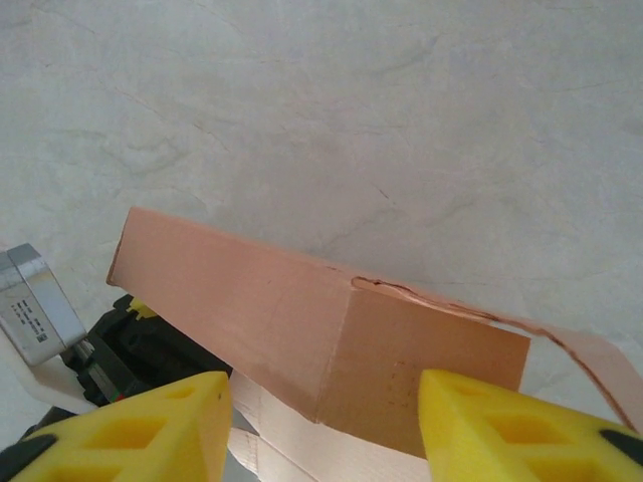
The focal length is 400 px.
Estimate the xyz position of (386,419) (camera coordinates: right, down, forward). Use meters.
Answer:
(0.016, 0.041, 0.092)

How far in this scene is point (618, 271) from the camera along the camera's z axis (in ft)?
0.913

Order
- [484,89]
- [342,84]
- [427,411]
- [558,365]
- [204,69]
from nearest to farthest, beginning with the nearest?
1. [427,411]
2. [558,365]
3. [484,89]
4. [342,84]
5. [204,69]

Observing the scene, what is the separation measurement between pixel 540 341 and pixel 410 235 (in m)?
0.122

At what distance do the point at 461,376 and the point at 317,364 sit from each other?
0.033m

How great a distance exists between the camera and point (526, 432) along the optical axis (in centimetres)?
7.1

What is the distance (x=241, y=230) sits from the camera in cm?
35.1

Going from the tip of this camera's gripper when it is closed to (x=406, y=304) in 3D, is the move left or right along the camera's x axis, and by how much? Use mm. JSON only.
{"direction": "right", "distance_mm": 19}

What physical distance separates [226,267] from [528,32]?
318 millimetres

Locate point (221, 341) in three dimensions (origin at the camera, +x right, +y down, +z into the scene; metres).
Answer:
(-0.031, 0.032, 0.127)

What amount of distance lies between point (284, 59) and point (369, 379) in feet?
1.104

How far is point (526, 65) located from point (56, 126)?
17.92 inches

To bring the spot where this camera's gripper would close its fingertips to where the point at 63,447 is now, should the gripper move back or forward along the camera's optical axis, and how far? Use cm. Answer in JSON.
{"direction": "back", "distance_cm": 3.1}

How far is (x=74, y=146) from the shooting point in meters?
0.406

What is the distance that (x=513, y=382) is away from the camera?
0.088 meters

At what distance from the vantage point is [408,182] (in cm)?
32.1

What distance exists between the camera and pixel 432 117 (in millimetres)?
322

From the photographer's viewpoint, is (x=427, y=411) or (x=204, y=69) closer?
(x=427, y=411)

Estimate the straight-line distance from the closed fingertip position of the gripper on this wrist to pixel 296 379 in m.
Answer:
0.009

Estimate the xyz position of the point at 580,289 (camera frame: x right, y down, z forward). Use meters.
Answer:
(0.190, 0.034, 0.283)

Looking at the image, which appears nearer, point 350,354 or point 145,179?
point 350,354

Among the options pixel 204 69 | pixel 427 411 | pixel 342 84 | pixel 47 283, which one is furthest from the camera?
pixel 204 69

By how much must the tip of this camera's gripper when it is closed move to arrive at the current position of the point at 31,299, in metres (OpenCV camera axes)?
(-0.113, -0.013, 0.061)

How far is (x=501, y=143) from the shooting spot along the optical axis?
0.307 m

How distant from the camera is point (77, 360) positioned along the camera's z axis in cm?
20.6

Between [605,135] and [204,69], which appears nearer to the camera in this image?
[605,135]

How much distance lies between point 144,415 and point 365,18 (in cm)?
36.5
